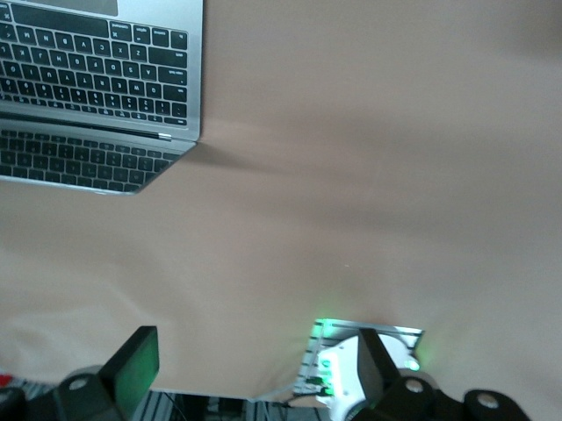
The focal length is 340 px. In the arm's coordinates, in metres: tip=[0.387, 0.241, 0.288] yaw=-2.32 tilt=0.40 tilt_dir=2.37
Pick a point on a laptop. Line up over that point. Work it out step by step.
Laptop: at (100, 74)
Where the gripper would land: (273, 142)
Gap right in the image ~ -0.189 m
Gap up in the image ~ 0.083 m
Image right, in the arm's axes = (cos(yaw), sin(yaw)) = (cos(-2.32), sin(-2.32)) = (-0.681, -0.732)
Image up, in the arm's axes = (-sin(yaw), cos(yaw)) = (0.732, -0.681)
Move = gap right * image right + gap up * image up = -0.189 * (-0.681, -0.732) + 0.083 * (0.732, -0.681) = (0.189, 0.082) m
Goal = tip + move = (0.387, 0.241) + (0.189, 0.082) = (0.576, 0.323) m
Length of the move = sqrt(0.189**2 + 0.082**2) = 0.206 m
Lined up before the move (within 0.02 m)? 0.206 >= 0.02, so no
